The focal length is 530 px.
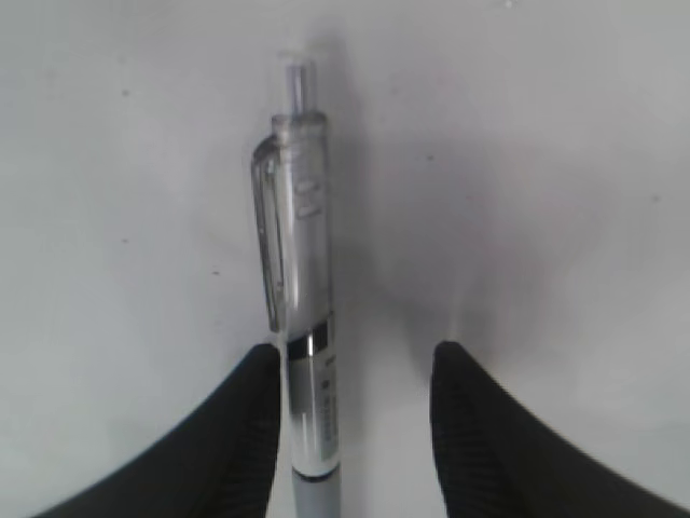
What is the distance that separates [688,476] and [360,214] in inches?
4.28

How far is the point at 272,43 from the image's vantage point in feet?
0.334

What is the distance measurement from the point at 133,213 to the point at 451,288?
2.80 inches

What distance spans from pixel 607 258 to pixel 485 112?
0.042m

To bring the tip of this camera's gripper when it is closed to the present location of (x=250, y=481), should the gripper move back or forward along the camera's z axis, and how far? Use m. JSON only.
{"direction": "back", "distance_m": 0.029}

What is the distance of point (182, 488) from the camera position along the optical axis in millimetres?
67

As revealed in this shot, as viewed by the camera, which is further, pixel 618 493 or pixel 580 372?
pixel 580 372

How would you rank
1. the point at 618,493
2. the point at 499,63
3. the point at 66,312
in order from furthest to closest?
the point at 66,312, the point at 499,63, the point at 618,493

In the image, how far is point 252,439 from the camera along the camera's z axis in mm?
93

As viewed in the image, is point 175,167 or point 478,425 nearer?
point 478,425

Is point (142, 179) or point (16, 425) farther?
point (16, 425)

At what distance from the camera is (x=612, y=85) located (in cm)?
10.3

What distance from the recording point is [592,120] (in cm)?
10.6

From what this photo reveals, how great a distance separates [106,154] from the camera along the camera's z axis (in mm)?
110

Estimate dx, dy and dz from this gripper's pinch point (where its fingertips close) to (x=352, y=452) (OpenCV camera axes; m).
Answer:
(-0.001, 0.022, 0.014)

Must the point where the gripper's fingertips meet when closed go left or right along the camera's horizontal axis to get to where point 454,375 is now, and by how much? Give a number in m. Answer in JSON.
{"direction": "right", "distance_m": 0.018}

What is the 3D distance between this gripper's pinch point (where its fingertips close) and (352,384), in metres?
0.008

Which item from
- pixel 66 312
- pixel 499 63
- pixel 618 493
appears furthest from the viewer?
pixel 66 312

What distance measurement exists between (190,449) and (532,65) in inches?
3.53

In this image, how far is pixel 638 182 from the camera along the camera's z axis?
0.110 meters

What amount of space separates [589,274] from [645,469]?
5.8cm

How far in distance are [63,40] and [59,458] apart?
0.103 metres

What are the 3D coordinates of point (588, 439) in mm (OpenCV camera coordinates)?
(60, 49, 132)

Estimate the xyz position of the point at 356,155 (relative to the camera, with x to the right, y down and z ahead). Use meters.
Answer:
(0.002, -0.018, 0.109)

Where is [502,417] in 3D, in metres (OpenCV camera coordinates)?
(0.025, 0.028, 0.086)

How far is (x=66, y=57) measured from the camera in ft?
0.340

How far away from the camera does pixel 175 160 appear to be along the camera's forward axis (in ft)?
0.361
